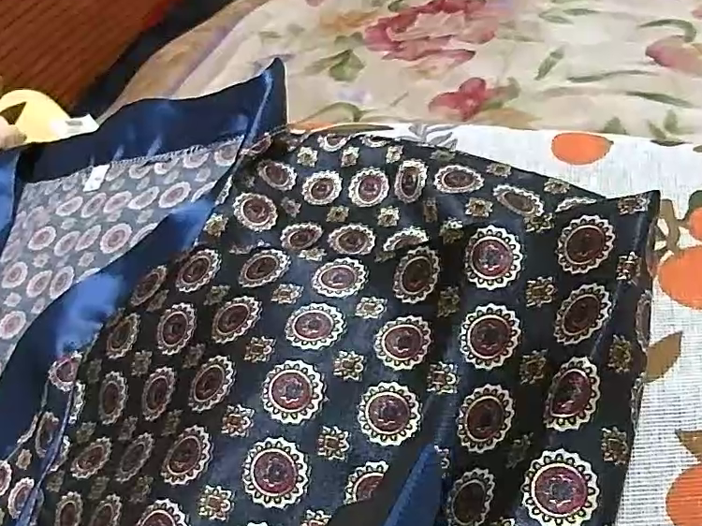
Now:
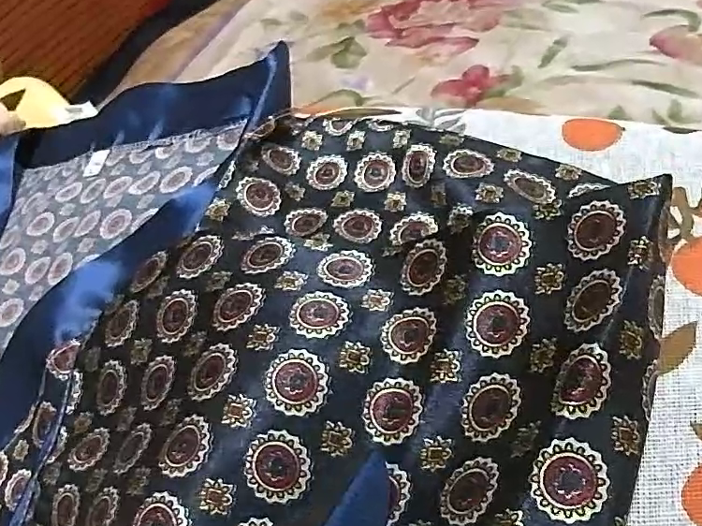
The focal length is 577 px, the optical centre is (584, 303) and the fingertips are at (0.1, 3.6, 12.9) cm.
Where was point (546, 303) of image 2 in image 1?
[537, 315]
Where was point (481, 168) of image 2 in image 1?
[471, 182]
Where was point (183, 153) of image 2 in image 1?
[182, 169]
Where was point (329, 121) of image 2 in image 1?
[323, 137]
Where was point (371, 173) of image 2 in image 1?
[364, 188]
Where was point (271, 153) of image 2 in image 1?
[267, 169]
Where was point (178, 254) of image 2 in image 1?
[177, 268]
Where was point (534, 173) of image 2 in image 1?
[523, 188]
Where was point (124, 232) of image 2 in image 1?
[124, 246]
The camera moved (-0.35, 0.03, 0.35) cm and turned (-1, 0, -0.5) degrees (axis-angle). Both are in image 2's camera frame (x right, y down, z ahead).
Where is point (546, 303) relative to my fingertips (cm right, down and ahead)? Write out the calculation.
Same point in image 1: (537, 315)
Lens distortion: too large to triangulate
Estimated depth ≈ 12.9 cm
Right of the camera = (x - centre x) × depth / focal length = (546 - 584) × 12.9 / 577 = -0.8 cm
Down from the camera = (y - centre y) × depth / focal length = (303 - 303) × 12.9 / 577 = 0.0 cm
From the fingertips = (right, down, depth) - fingertips = (-0.8, 0.0, 12.9) - (0.1, 3.6, 12.9) = (-0.9, -3.6, 0.0) cm
Between the fingers? no
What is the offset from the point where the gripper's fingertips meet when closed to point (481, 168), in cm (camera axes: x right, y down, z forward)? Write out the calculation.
Same point in image 1: (471, 182)
Lens distortion: small
Without the rotation = (471, 182) rotated by (1, 0, 0.5) degrees = (472, 170)
Shift in x = 472 - 481 = -9 px, too small to triangulate
Estimated depth ≈ 16.3 cm
Right of the camera ≈ -3.0 cm
Down from the camera ≈ -4.0 cm
From the fingertips = (right, down, depth) - fingertips = (-3.0, -4.0, 16.3) - (0.1, 3.6, 12.9) = (-3.1, -7.6, 3.4) cm
Between the fingers? no
